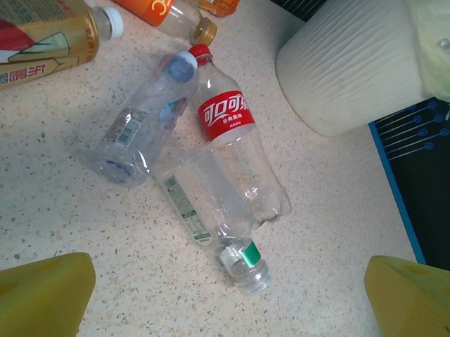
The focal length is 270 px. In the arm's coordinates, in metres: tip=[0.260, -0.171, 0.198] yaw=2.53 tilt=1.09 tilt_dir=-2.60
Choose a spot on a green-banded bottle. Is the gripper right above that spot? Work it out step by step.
Green-banded bottle: pixel (204, 200)
Spot straight below the gripper: (92, 289)
Error right in the image: about 0.069 m
Error up in the image: about 0.079 m
Image right, in the arm's axes = (cos(yaw), sin(yaw)) = (cos(2.53), sin(2.53)) = (-0.819, 0.574)
Image up, in the arm's axes = (-sin(yaw), cos(yaw)) = (-0.574, -0.819)
Move = error right * image right + error up * image up = 0.069 * (-0.819, 0.574) + 0.079 * (-0.574, -0.819) = (-0.102, -0.025) m
Goal = tip + move = (0.260, -0.171) + (-0.102, -0.025) = (0.158, -0.196) m
Length of the move = sqrt((-0.102)^2 + (-0.025)^2) = 0.105 m
Lined up (within 0.02 m)? 0.105 >= 0.02, so no
